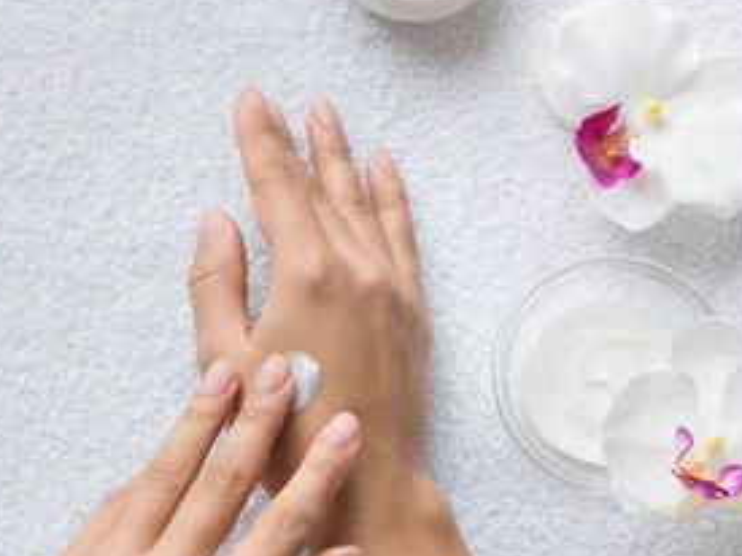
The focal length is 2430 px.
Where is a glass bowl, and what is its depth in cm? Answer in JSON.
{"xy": [567, 300], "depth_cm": 94.4}
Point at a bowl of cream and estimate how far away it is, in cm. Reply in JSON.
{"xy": [584, 357], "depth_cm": 93.8}
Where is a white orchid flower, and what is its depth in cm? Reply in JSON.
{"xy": [654, 112], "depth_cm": 92.3}
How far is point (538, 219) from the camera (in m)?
0.951
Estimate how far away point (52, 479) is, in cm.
93.4
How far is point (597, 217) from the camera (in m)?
0.951
